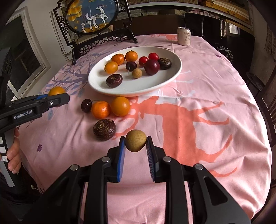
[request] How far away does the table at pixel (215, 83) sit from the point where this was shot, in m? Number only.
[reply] 0.209
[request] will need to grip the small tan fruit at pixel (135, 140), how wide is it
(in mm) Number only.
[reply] 26
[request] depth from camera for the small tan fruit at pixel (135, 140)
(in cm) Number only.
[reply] 11.0
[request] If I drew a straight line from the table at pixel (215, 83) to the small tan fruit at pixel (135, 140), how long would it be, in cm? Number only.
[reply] 25.0
